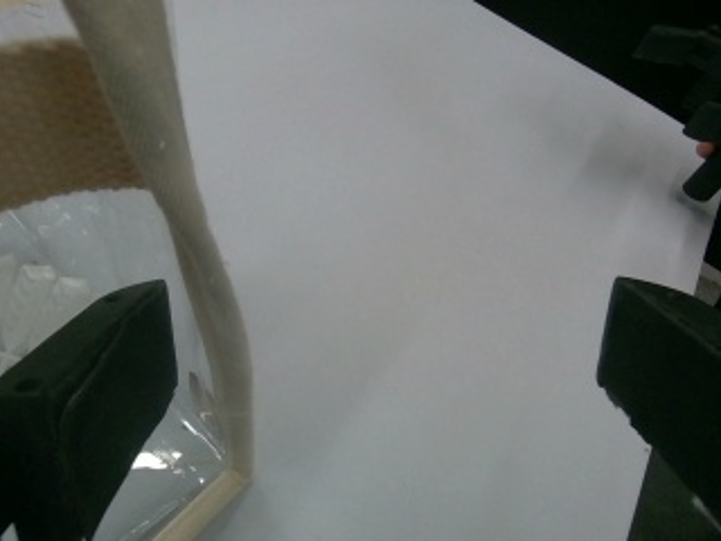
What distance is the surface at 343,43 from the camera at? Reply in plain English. The surface at 343,43 is at a depth of 432mm.
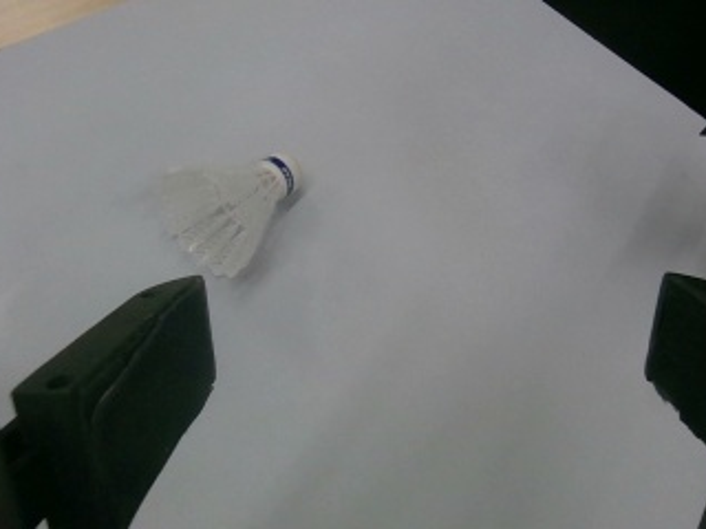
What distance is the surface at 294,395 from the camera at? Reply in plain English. The surface at 294,395 is at a depth of 252mm.
